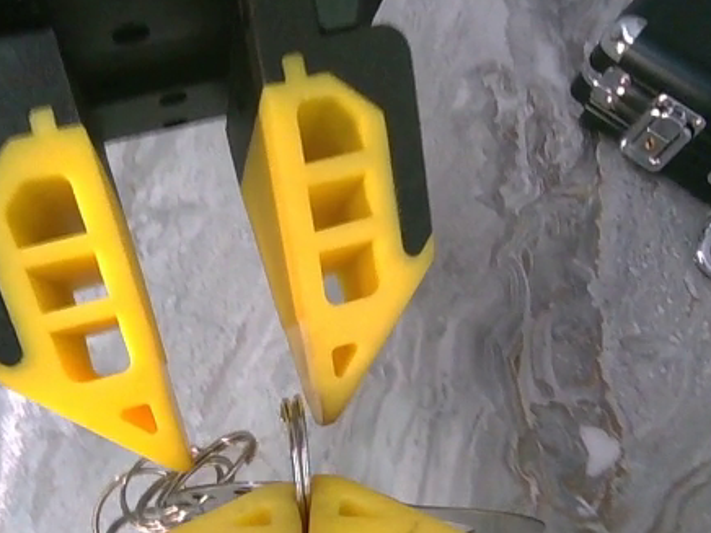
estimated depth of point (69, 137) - 9.4 cm.
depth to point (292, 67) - 10.3 cm.
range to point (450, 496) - 27.1 cm.
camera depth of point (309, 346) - 11.1 cm.
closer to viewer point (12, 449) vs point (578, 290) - Point (12, 449).
